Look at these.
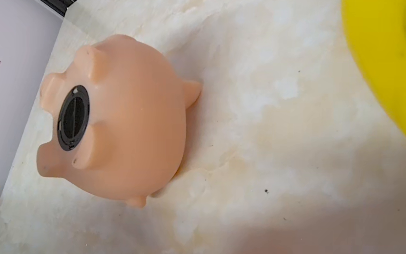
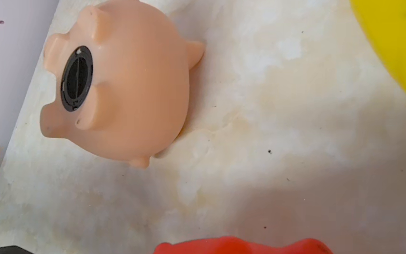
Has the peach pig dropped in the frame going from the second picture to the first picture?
yes

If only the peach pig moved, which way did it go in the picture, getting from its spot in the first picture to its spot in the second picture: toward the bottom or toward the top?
toward the top

